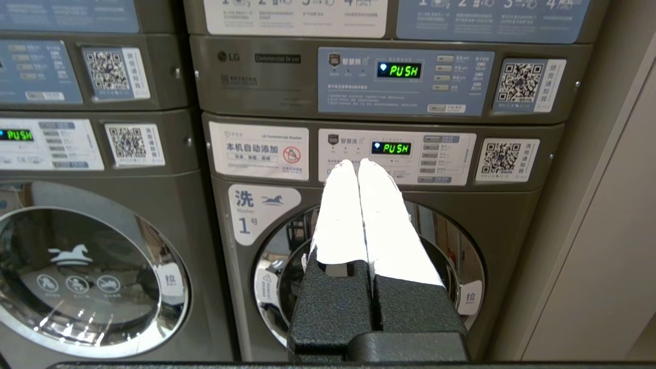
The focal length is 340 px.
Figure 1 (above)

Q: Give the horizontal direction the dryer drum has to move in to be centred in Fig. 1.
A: left
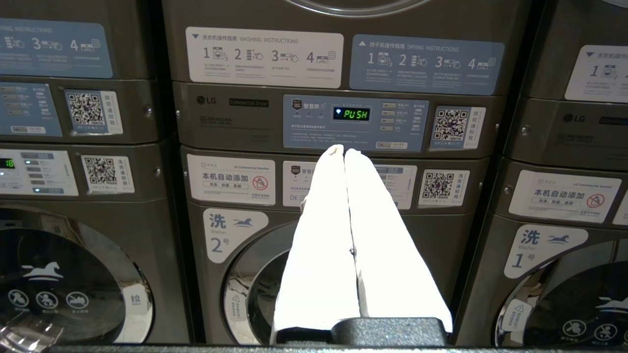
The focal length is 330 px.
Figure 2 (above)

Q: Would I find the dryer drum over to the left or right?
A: left
